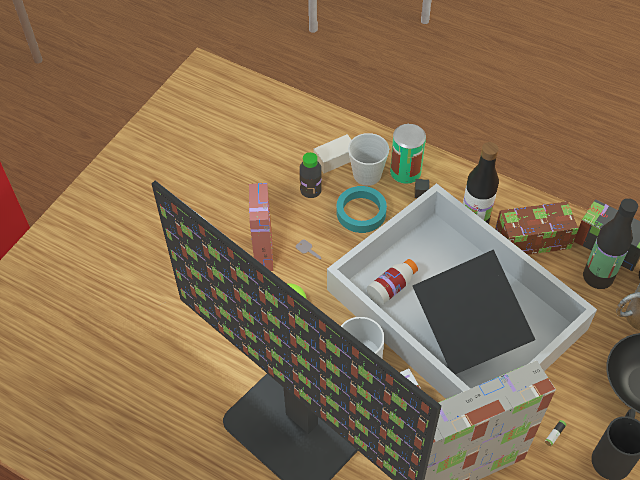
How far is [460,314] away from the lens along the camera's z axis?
5.410 feet

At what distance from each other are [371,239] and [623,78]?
1.576m

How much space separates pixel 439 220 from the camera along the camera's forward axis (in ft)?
6.241

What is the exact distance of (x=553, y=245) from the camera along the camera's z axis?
184.1cm

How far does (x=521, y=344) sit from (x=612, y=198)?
1.237 meters

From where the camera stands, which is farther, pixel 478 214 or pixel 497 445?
pixel 478 214

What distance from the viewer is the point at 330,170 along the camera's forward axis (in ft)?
6.500

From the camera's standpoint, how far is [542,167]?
9.134 ft

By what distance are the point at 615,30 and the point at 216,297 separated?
2.157 m

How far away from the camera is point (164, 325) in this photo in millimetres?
1770

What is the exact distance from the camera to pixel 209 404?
65.97 inches

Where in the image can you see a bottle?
[391,282]

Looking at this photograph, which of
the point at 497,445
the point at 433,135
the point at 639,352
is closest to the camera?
the point at 497,445

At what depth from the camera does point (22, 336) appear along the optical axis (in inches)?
69.24

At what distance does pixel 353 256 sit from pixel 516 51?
1.566 meters

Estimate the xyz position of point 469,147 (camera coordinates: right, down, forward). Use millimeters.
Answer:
(454, -281, 2831)

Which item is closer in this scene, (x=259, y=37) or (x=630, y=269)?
(x=630, y=269)

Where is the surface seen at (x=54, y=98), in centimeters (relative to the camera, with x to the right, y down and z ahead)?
(-84.4, -45.0, 296.2)
